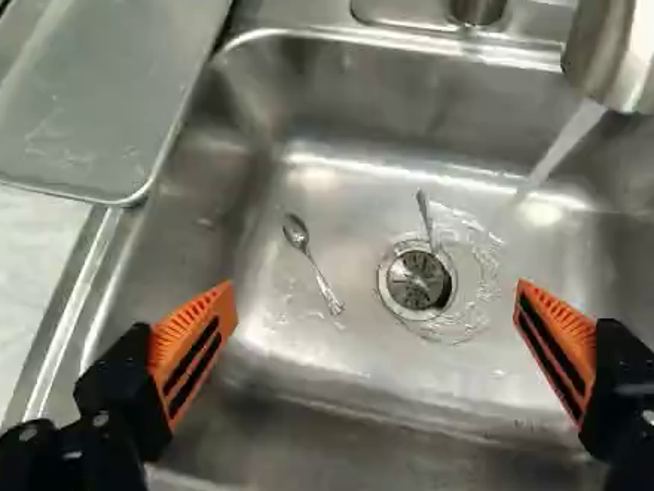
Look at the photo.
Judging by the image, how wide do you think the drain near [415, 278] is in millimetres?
107 millimetres
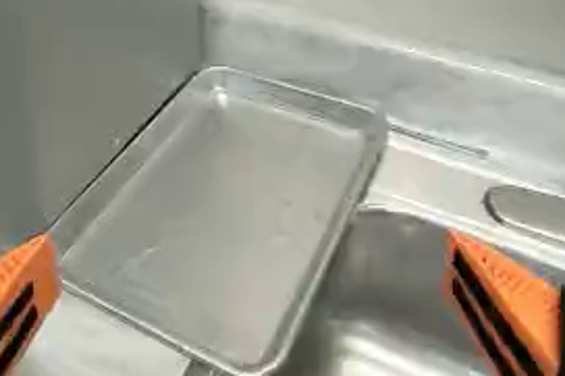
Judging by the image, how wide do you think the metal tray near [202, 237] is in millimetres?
231 millimetres
